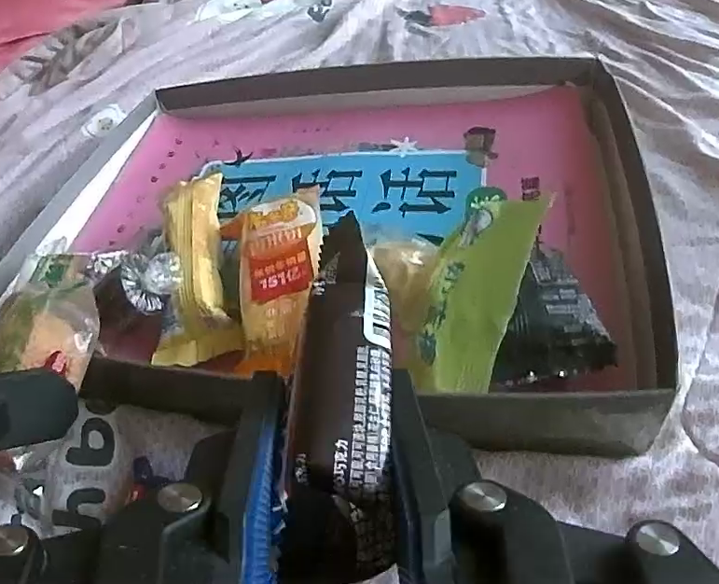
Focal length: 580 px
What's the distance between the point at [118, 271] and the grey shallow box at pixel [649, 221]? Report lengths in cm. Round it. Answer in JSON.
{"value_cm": 21}
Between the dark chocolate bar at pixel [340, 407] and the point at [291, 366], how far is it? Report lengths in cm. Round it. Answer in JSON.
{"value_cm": 10}
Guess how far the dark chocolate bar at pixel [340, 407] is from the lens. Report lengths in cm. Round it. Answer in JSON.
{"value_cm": 10}
